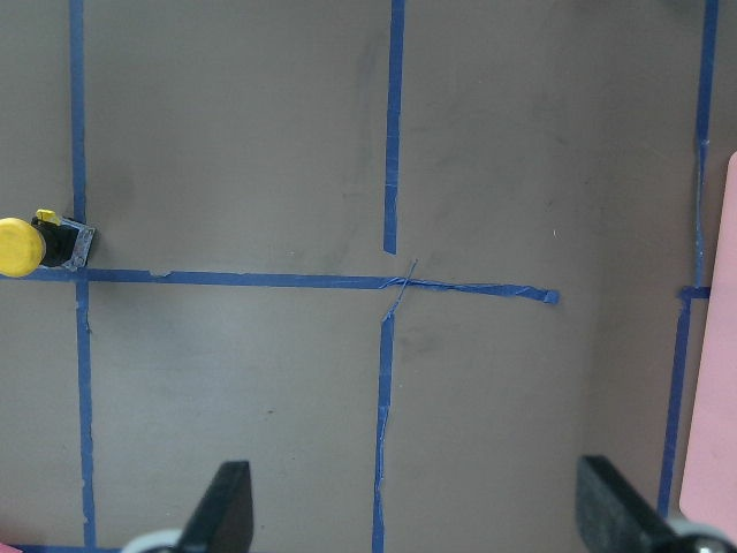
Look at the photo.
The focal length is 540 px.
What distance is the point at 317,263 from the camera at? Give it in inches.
16.5
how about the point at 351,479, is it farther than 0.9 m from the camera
nope
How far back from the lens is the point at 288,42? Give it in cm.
39.9
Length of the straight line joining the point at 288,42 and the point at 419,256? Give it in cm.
18.9
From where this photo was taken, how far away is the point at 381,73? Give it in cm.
40.1
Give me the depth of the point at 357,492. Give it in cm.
44.0
